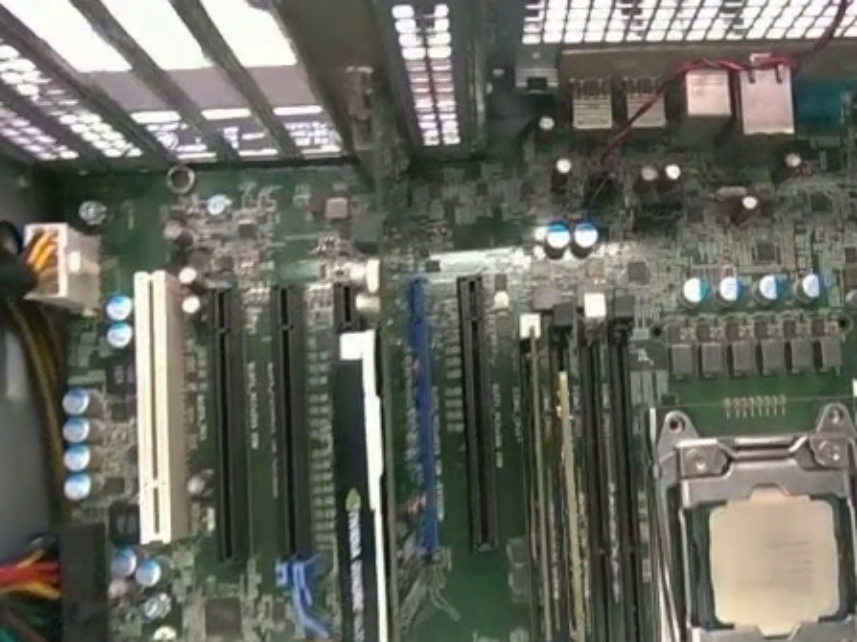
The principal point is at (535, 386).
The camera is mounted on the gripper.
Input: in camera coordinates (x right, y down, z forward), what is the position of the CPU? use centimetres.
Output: [8.0, 5.9, 25.2]
